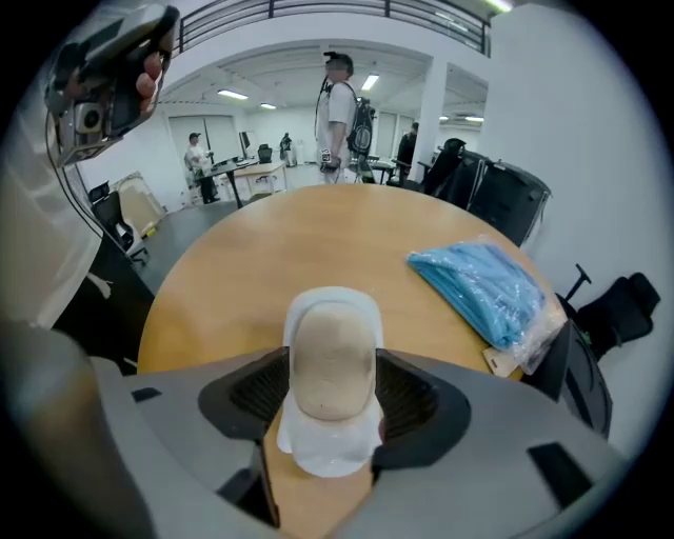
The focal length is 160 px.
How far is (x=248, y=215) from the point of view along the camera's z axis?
15.50 inches

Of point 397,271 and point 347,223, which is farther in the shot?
point 347,223

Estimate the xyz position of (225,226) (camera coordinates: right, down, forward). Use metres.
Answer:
(-0.289, -0.112, 0.358)

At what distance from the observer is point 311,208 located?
41.1cm

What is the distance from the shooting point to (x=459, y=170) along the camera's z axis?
1.331m

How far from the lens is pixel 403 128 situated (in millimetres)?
3832

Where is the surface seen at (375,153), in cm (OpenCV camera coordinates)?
(120.8, -367.4, 428.4)

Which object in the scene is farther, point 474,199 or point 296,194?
point 474,199

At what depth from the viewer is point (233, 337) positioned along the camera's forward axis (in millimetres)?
180

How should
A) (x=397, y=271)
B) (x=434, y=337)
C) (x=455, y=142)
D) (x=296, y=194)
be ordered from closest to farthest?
(x=434, y=337)
(x=397, y=271)
(x=296, y=194)
(x=455, y=142)

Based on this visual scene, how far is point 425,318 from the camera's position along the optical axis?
0.674 feet

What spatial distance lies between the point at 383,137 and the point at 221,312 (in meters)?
5.791

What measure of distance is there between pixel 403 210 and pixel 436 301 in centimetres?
31.2

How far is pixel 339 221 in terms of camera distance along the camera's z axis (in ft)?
1.216

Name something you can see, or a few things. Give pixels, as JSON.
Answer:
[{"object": "person", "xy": [338, 115]}, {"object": "bag", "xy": [487, 283]}, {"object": "white dish", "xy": [326, 450]}]

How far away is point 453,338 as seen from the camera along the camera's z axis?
182 mm

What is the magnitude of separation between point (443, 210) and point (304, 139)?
552.5 centimetres

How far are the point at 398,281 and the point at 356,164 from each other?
111.1cm
